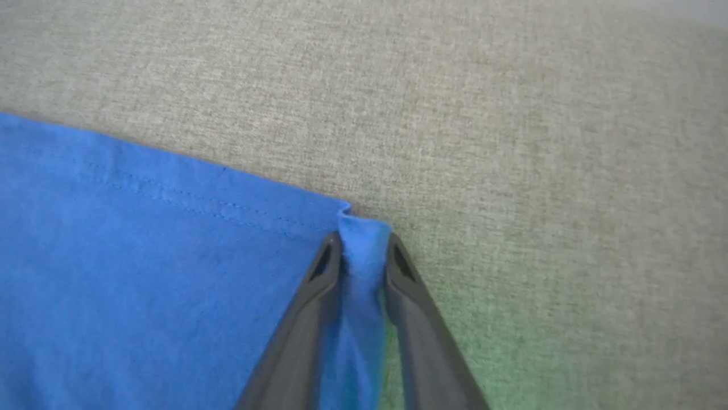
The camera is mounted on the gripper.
distance camera to the grey cloth at column 523, row 319: 96 mm
point-to-point distance point column 178, row 157–the grey cloth at column 523, row 319: 135 mm
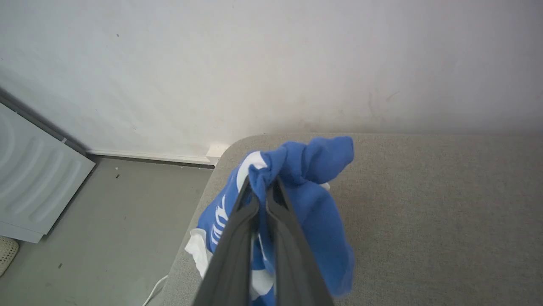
distance camera to the pale ribbed panel at column 34, row 182: 950 mm
point-to-point distance the pale ribbed panel at column 34, row 182–point column 53, row 159: 133 mm
